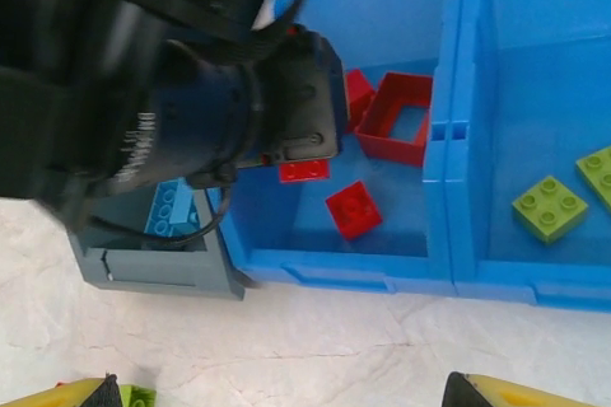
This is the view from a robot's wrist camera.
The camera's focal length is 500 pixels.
Which direction, right or left, in the camera's frame, would you tell someone to slide the light blue brick @ <178, 209> so it sits level with the gripper side to side?
Answer: Right.
Would the test x > width / 2 evaluate to true for the light blue brick @ <178, 209>?
Answer: No.
